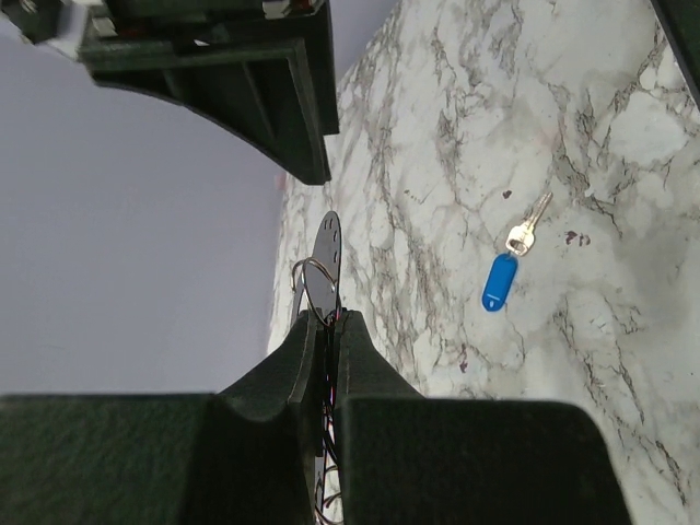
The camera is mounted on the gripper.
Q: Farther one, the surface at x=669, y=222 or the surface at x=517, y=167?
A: The surface at x=517, y=167.
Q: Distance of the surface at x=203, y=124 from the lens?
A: 922mm.
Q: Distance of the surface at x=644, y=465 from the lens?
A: 231mm.
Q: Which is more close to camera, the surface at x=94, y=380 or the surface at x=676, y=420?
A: The surface at x=676, y=420.
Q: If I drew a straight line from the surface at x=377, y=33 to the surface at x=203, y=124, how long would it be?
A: 429mm.
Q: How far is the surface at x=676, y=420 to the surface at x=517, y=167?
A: 220mm.
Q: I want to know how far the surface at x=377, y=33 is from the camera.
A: 709mm.
